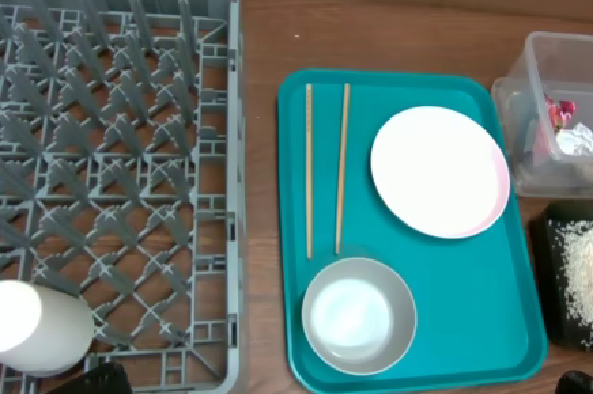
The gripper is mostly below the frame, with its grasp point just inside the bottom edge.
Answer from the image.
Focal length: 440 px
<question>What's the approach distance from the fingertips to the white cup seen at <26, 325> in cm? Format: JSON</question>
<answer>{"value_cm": 19.6}</answer>
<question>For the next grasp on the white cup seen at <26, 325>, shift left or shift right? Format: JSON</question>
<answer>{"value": "left"}</answer>
